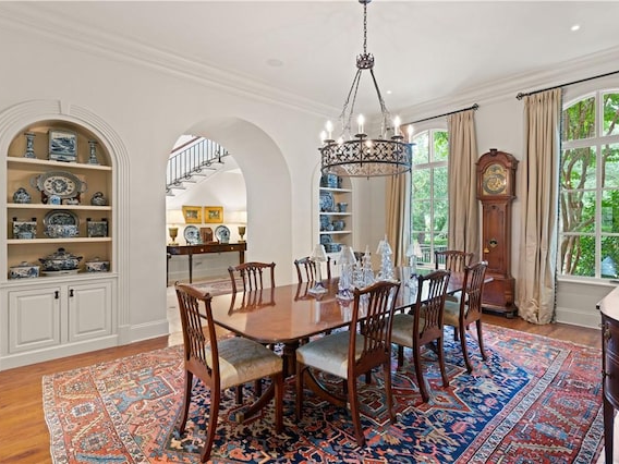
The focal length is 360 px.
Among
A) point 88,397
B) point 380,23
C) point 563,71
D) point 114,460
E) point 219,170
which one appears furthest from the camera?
point 219,170

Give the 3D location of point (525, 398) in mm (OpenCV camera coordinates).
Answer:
(1611, 1236, 2665)

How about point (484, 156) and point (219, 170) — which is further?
point (219, 170)

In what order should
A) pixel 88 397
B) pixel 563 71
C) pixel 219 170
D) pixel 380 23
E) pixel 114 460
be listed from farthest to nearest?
pixel 219 170
pixel 563 71
pixel 380 23
pixel 88 397
pixel 114 460

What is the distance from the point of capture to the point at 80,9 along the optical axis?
10.6 feet

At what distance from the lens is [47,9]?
3.24 meters

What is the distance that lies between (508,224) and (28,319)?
554 cm

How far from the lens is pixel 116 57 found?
3803 mm

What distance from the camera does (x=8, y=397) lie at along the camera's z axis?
2783mm

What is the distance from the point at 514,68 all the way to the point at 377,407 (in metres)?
4.35

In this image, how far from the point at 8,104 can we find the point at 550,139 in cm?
584

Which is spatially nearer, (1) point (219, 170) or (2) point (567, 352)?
(2) point (567, 352)

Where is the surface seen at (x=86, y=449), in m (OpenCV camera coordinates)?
(-1.30, 1.27, 2.12)

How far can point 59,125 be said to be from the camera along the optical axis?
374 cm

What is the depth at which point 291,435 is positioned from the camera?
223 cm

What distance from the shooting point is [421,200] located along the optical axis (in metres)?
6.13

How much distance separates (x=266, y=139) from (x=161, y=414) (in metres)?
3.86

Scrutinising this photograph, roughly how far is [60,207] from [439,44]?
13.9ft

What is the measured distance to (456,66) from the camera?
14.6 ft

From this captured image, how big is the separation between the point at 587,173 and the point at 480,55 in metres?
2.03

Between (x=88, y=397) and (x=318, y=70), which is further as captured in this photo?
(x=318, y=70)

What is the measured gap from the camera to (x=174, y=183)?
29.6 ft

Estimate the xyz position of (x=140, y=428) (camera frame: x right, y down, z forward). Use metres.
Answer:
(-1.08, 1.26, 2.33)
